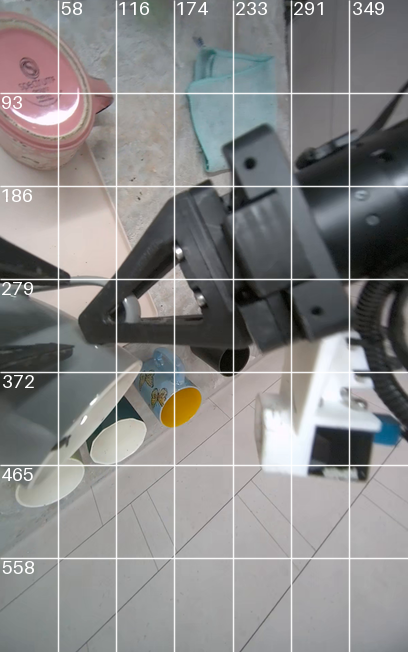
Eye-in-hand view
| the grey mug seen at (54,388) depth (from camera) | 4.0 in. |
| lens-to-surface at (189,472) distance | 20.1 in. |
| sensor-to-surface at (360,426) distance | 3.9 in. |
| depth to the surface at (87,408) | 3.9 in. |
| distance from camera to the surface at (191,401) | 17.3 in. |
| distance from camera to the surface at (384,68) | 15.2 in. |
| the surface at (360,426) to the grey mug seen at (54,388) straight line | 5.0 in. |
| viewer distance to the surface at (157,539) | 16.9 in. |
